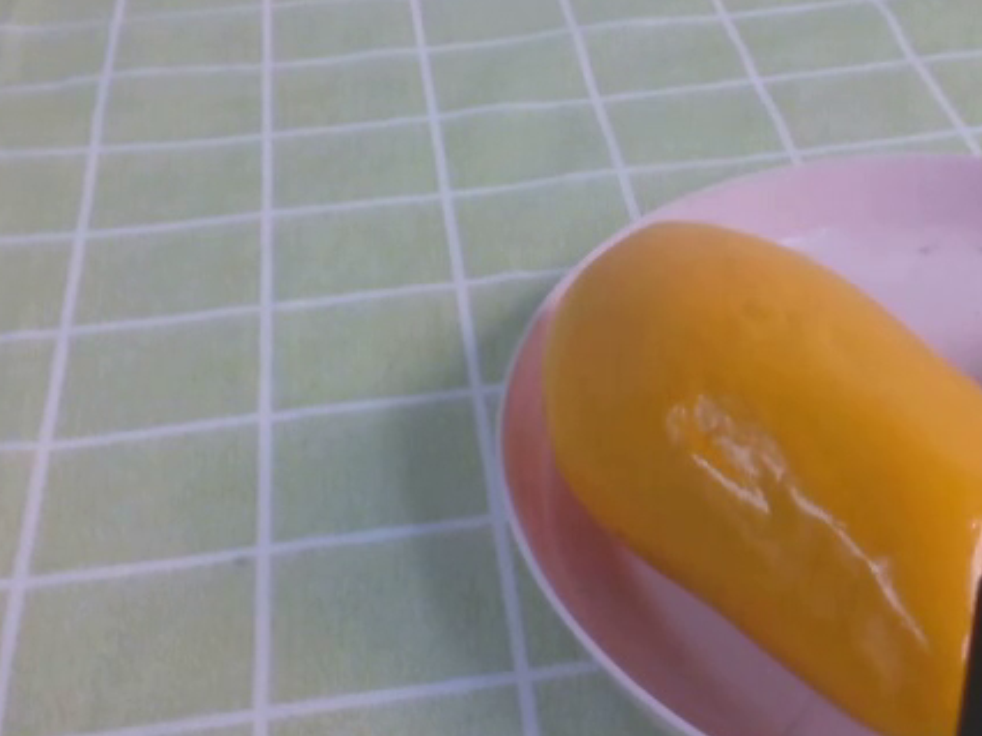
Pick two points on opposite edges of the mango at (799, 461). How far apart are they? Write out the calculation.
Physical size ≈ 6.2 cm
Edge pixels: (699, 596), (902, 325)
Size in the image = sqrt((902 - 699)^2 + (596 - 325)^2) = 339 px
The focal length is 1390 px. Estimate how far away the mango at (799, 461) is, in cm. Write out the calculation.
Depth = focal length * physical size / size in the image = 1390 * 6.2 / 339 = 25.4 cm
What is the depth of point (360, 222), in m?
0.37
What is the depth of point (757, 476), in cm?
22.9
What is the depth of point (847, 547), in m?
0.22
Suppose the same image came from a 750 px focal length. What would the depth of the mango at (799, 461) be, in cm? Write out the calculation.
Depth = focal length * physical size / size in the image = 750 * 6.2 / 339 = 13.7 cm
